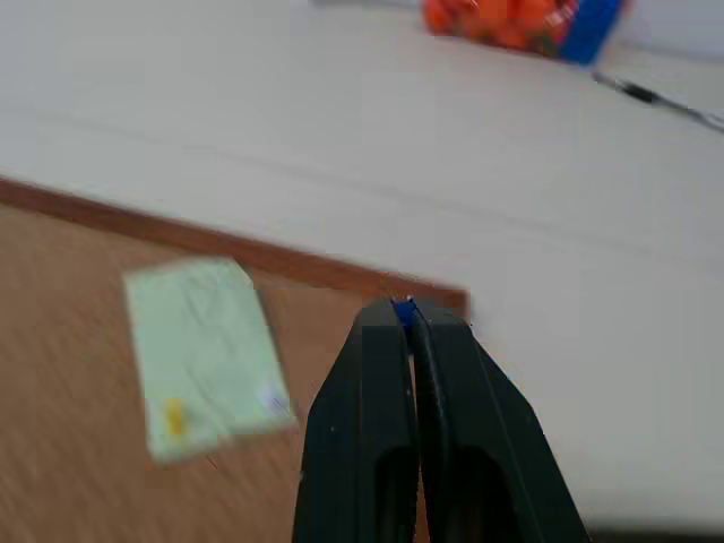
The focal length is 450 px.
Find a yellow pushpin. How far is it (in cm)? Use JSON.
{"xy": [177, 421], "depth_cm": 16.7}
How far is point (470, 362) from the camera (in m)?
0.070
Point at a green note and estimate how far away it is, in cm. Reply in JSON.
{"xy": [212, 379], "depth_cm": 18.1}
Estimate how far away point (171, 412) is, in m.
0.170
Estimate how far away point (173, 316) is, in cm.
20.2
